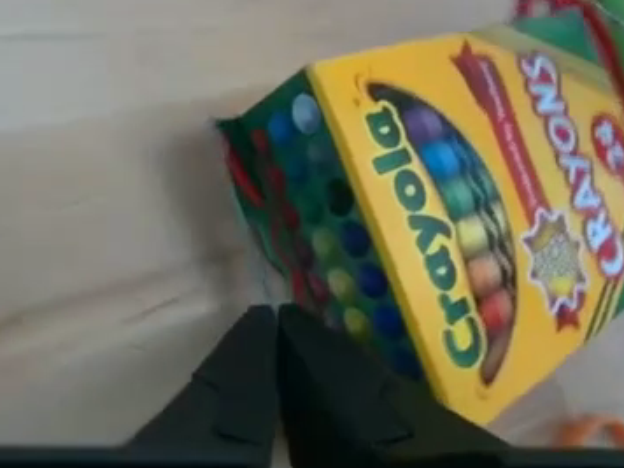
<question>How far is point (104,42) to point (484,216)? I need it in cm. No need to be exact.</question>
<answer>8 cm</answer>
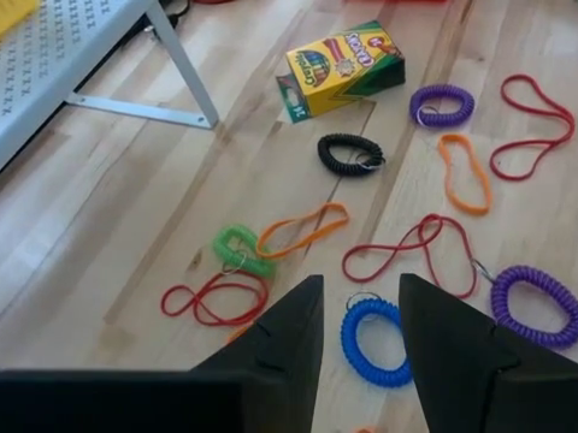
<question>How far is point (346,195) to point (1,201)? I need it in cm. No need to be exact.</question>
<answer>35 cm</answer>
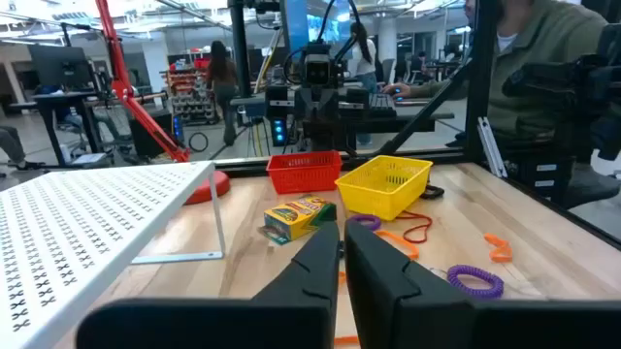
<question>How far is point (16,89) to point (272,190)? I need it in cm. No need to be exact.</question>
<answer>437 cm</answer>
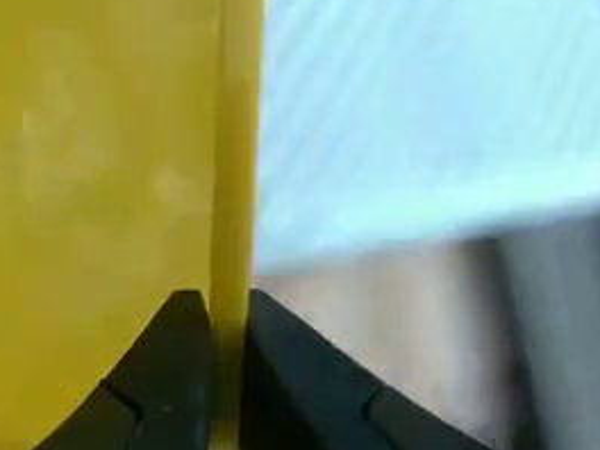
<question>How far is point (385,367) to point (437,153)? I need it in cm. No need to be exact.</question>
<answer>17 cm</answer>
